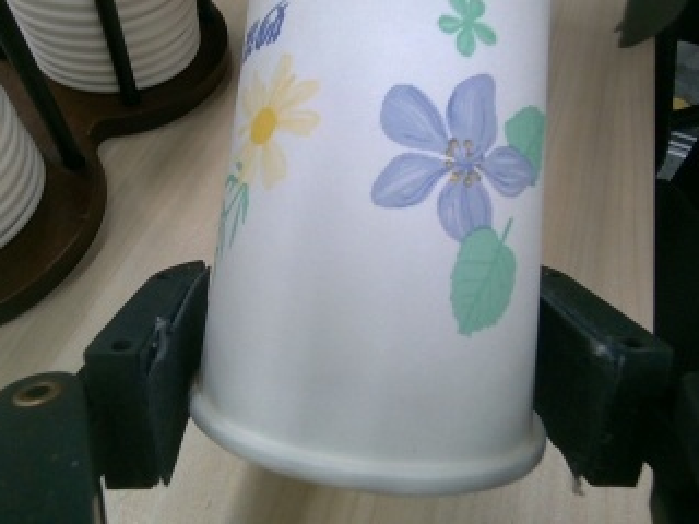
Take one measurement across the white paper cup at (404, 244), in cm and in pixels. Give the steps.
Actual span ≈ 4.3 cm
Edges: (219, 242), (540, 247)
Span in the image = √((540 − 219)² + (247 − 242)²) = 321 px
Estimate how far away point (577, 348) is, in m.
0.07
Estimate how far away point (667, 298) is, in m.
0.24
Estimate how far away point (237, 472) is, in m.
0.14
